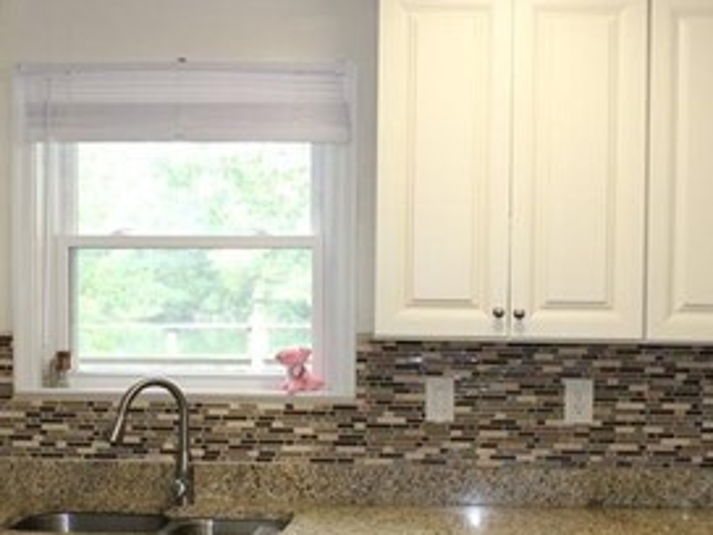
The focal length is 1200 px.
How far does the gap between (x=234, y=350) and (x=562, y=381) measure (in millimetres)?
895

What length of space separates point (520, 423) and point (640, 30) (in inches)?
40.7

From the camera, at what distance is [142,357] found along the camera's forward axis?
3.33 metres

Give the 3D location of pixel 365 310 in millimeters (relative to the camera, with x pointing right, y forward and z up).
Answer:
(26, 3176, -116)

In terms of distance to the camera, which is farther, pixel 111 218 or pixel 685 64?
pixel 111 218

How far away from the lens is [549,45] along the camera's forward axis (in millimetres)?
2831

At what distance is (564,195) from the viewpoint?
9.26ft

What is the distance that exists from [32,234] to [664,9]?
174 cm

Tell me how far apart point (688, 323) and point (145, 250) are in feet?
4.81

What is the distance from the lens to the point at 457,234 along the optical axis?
112 inches

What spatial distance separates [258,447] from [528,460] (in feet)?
2.34

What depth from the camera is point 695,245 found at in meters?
2.80

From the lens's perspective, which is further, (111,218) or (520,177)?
(111,218)

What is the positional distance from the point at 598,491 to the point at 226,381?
1.04m

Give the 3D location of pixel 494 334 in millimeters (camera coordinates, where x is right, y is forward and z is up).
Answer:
(329, 2838, -160)

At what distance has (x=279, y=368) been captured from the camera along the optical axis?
10.7 ft

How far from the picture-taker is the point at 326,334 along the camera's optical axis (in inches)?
127

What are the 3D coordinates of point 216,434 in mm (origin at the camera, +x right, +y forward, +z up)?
(-370, 3176, -442)

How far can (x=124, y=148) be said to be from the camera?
3333mm

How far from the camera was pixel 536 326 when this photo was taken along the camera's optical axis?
112 inches
